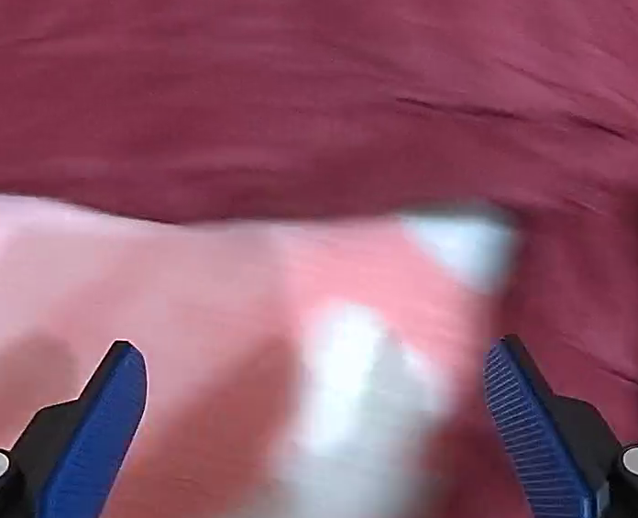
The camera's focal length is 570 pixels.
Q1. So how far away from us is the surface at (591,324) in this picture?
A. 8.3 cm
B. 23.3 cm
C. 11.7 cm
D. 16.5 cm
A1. D

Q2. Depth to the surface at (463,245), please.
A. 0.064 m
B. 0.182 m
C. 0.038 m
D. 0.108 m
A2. B

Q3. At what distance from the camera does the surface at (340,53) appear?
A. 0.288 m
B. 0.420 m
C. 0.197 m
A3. C

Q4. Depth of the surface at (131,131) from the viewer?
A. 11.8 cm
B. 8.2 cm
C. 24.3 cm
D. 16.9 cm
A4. D

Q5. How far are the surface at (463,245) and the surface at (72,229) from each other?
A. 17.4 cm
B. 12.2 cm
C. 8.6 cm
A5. B

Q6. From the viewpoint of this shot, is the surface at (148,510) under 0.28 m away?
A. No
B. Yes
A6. B

